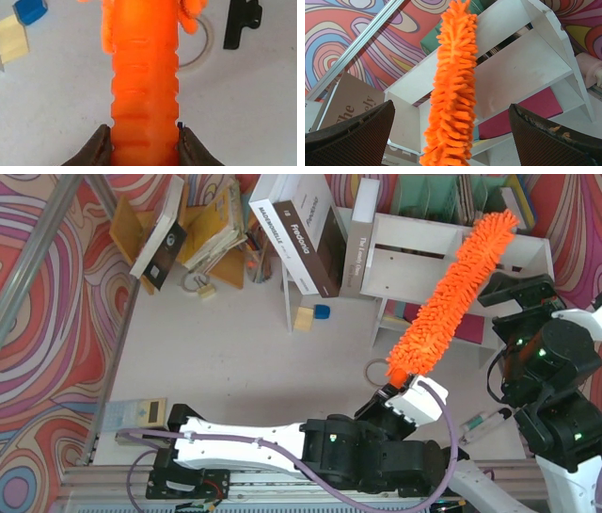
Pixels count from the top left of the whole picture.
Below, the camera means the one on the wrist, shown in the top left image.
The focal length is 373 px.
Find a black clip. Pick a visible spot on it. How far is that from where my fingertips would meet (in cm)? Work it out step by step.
Where the fingertips would meet: pixel (144, 134), depth ≈ 14.9 cm
Black clip: pixel (240, 14), depth ≈ 49.6 cm
Forward = object depth - fingertip depth = 49.6 - 14.9 = 34.7 cm
Right of the fingertips ≈ 12.5 cm
Down from the fingertips ≈ -11.9 cm
Total distance = sqrt(forward^2 + right^2 + down^2) = sqrt(34.7^2 + 12.5^2 + (-11.9)^2) = 38.8 cm
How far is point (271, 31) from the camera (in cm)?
48.4
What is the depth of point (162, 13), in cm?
13.5
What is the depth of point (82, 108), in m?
0.532
